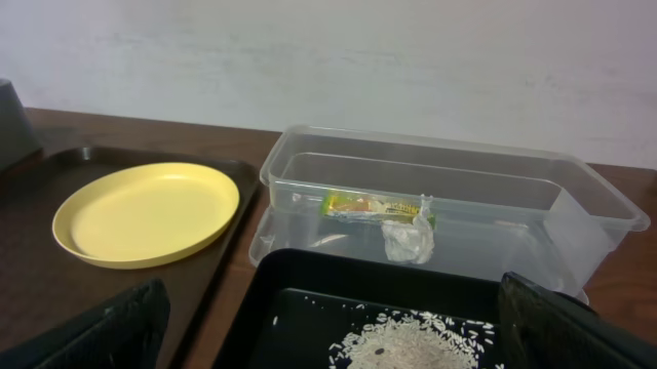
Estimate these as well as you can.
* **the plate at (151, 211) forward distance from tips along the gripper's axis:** 257 millimetres
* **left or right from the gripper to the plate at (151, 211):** left
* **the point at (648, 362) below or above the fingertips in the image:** below
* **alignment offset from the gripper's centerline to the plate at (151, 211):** left 200 millimetres / down 115 millimetres
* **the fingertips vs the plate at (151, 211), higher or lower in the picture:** lower
